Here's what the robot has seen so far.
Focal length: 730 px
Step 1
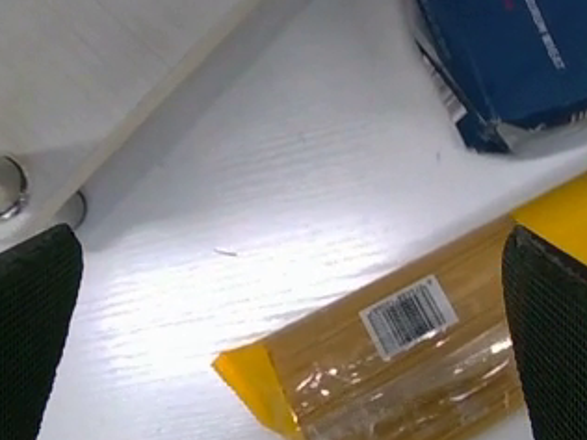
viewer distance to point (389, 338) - 32.5 centimetres
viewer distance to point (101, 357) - 36.4 centimetres
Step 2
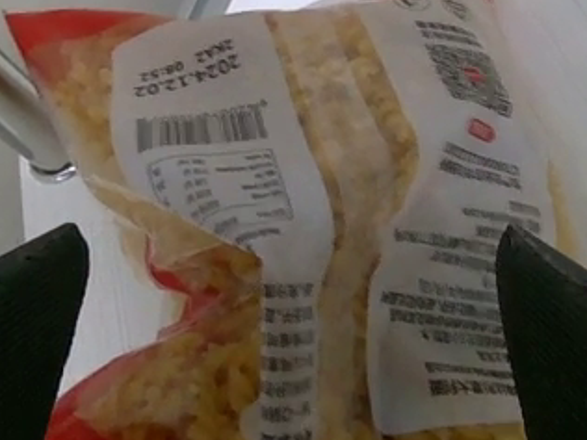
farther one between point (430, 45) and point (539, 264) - point (430, 45)
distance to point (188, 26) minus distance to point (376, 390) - 3.9 centimetres
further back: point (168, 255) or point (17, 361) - point (168, 255)
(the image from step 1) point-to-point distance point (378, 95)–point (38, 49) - 16.4 centimetres
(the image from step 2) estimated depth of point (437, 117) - 17.9 centimetres
